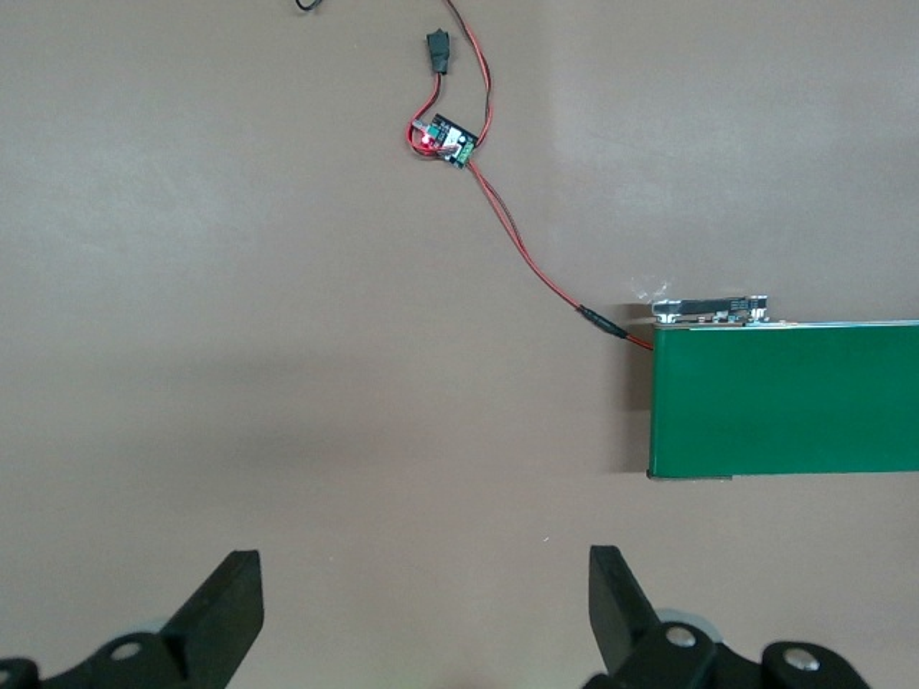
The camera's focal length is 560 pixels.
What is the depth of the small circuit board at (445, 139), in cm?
56.0
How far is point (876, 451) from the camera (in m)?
0.539
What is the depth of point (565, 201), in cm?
57.4
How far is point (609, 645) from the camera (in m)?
0.127
